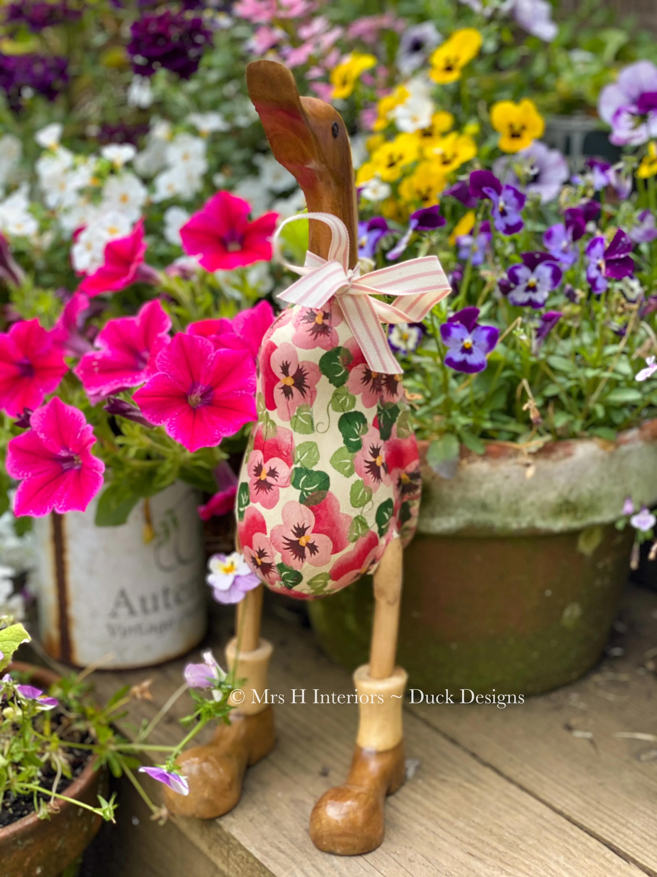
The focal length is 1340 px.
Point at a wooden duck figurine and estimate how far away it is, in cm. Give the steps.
Pixel: (320, 496)
Edges: (320, 103), (320, 846)
Size in pixels = 846 − 103 = 743 px
True size ≈ 42.1 cm
Distance from the camera = focal length × true size ÷ size in pixels = 1340 × 42.1 ÷ 743 = 75.9 cm
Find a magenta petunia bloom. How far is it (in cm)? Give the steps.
Pixel: (199, 392)
Edges: (135, 393), (255, 390)
Size in pixels = √((255 − 135)² + (393 − 390)²) = 120 px
True size ≈ 6.8 cm
Distance from the camera = focal length × true size ÷ size in pixels = 1340 × 6.8 ÷ 120 = 75.9 cm
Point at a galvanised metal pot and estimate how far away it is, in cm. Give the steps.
Pixel: (123, 583)
Edges: (42, 639), (201, 527)
Size in pixels = √((201 − 42)² + (639 − 527)²) = 194 px
True size ≈ 14.3 cm
Distance from the camera = focal length × true size ÷ size in pixels = 1340 × 14.3 ÷ 194 = 98.8 cm
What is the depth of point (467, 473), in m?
0.846
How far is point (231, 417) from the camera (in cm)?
77.1
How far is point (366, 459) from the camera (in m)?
0.759
